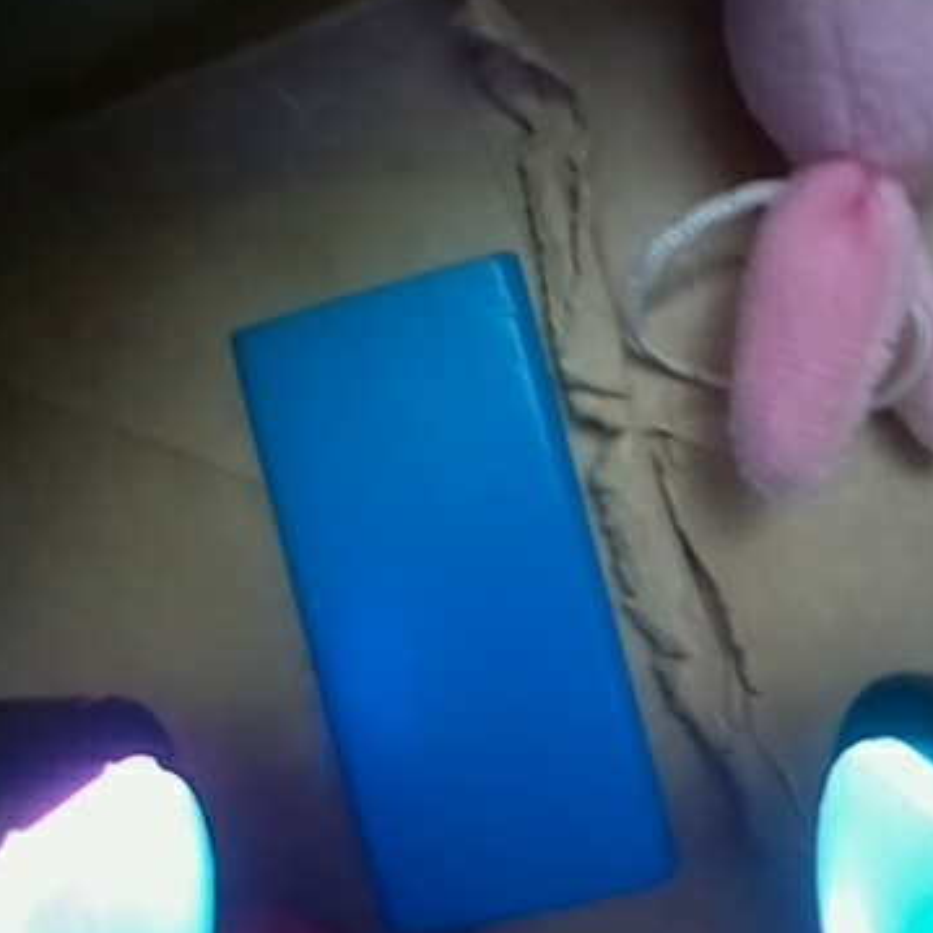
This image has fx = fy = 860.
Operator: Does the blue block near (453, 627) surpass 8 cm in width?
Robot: No.
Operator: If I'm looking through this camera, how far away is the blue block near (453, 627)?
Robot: It's 10.5 cm away.
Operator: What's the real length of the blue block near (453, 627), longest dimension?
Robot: around 7.9 cm
